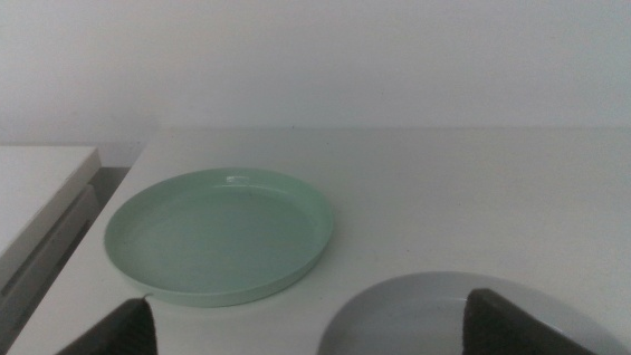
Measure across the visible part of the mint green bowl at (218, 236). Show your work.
Real size ≈ 18.4 cm
Edges: (105, 237), (328, 237)
Size in pixels = 328 - 105 = 223 px
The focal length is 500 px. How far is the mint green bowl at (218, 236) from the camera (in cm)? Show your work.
Distance from the camera = focal length × real size / size in pixels = 500 × 18.4 / 223 = 41.3 cm
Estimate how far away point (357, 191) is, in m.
0.500
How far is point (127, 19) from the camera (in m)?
0.573
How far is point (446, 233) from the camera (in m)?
0.435
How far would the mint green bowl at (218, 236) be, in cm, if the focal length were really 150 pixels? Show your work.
Distance from the camera = focal length × real size / size in pixels = 150 × 18.4 / 223 = 12.4 cm
